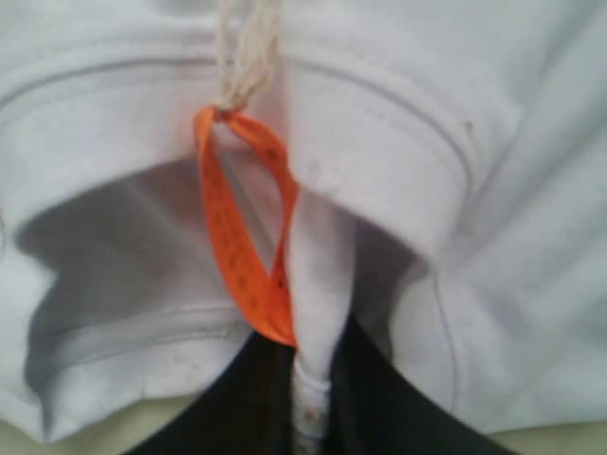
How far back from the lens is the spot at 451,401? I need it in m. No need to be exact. Approx. 0.13 m
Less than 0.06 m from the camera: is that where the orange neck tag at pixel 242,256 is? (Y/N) N
